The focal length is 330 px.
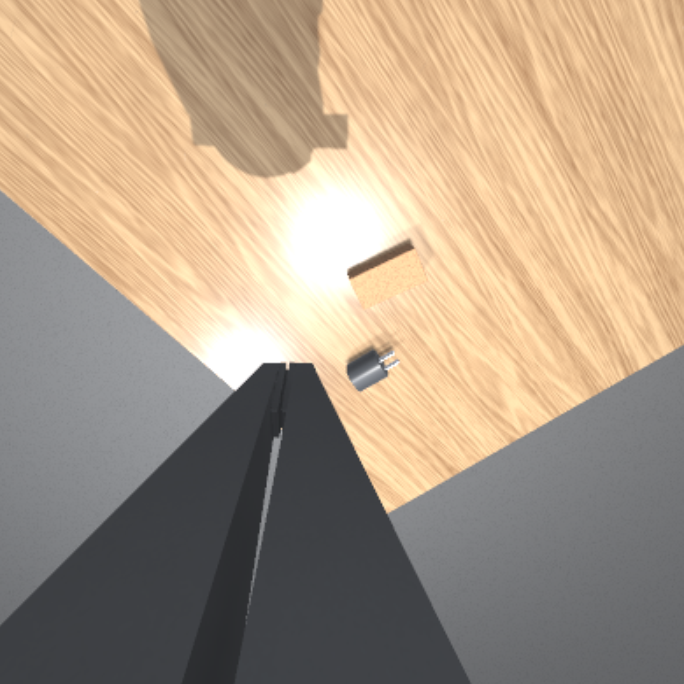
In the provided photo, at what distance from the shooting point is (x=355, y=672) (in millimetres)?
35

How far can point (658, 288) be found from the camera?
378 millimetres

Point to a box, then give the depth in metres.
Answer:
(388,276), 0.326 metres

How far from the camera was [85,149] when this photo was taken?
10.94 inches

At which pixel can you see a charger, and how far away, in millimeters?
[369,369], 371 millimeters

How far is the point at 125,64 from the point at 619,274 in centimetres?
52.1

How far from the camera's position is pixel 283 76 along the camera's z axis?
26.1 cm

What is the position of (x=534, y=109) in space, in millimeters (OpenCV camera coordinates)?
(172, -214, 286)

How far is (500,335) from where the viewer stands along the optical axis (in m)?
0.396

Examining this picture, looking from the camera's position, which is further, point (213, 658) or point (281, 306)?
point (281, 306)

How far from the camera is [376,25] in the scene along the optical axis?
249 millimetres

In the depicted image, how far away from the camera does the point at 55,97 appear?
0.257 meters

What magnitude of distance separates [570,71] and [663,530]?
2.722 metres

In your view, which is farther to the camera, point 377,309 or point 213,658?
point 377,309

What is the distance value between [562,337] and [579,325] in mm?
22

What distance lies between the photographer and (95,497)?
5.701ft

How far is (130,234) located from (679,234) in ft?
1.846

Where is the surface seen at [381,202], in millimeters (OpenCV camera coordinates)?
(38, -143, 316)
